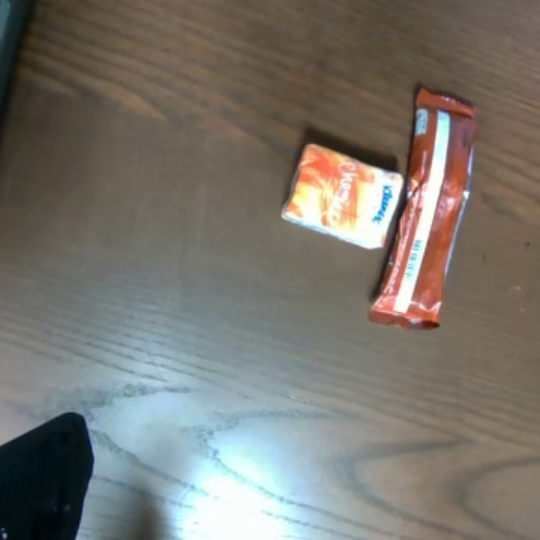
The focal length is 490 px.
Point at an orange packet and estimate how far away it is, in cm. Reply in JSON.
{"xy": [407, 306], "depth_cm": 34.9}
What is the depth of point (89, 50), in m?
0.33
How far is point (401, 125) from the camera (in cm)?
36.7
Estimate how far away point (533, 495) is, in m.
0.40
